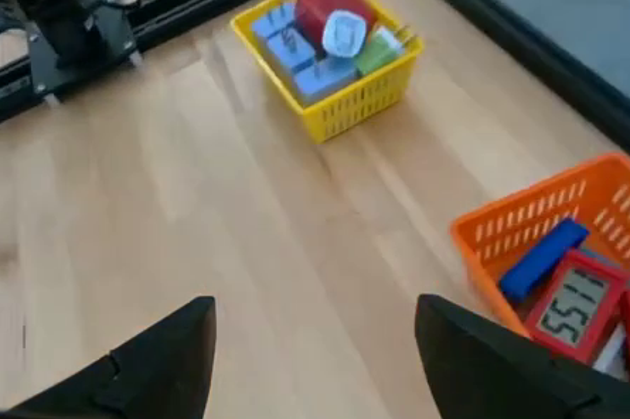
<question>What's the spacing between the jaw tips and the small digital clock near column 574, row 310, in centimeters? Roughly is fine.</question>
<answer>~22 cm.</answer>
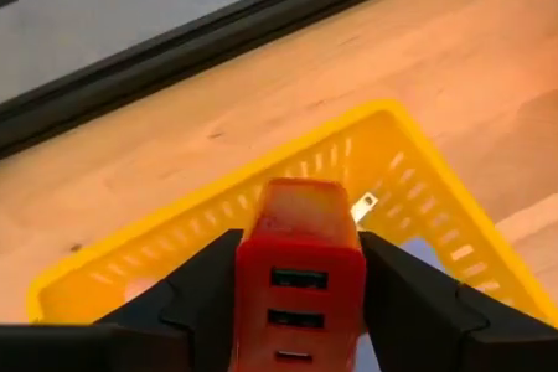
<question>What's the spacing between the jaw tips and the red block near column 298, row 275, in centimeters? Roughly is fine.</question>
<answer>~3 cm.</answer>
